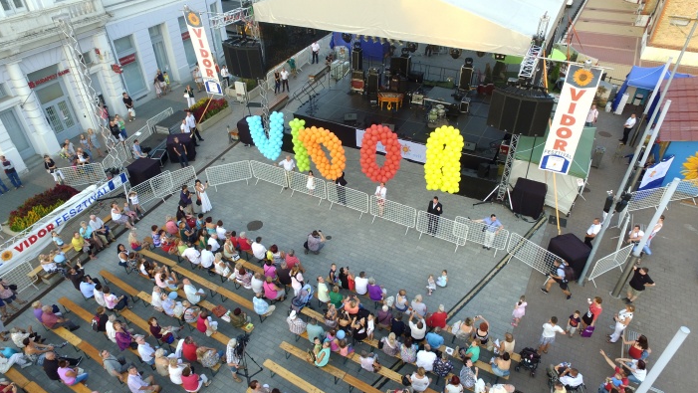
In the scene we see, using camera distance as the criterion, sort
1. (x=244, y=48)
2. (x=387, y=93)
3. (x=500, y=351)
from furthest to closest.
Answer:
1. (x=387, y=93)
2. (x=244, y=48)
3. (x=500, y=351)

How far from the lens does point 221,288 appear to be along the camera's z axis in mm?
12191

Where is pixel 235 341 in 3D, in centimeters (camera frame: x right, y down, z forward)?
(-258, 331, 958)

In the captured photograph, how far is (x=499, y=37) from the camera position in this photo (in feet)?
44.3

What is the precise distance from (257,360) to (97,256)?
7.09 metres

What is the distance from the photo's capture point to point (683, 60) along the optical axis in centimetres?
2521

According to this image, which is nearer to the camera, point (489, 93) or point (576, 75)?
point (576, 75)

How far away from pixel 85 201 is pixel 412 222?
1132 centimetres

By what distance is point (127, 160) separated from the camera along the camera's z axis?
61.6 ft

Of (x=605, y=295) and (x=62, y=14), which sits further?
(x=62, y=14)

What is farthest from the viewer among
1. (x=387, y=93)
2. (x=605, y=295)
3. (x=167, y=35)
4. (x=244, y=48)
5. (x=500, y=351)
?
(x=167, y=35)

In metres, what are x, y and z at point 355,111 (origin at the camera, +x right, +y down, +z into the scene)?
(0.34, -4.10, 20.40)

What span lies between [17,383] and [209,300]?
4619 mm

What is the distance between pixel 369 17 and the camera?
14.9 metres

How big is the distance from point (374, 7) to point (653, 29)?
21.7 metres

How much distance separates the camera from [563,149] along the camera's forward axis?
12.3m

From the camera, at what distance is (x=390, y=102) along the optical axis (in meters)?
20.2

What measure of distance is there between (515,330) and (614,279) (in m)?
4.07

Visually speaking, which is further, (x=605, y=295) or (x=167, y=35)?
(x=167, y=35)

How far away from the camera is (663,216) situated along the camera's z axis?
49.0 ft

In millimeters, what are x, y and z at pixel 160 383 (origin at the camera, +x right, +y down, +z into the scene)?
(-4529, 4504, 10133)

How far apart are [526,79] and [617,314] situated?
24.4 ft

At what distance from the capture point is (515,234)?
1310 cm
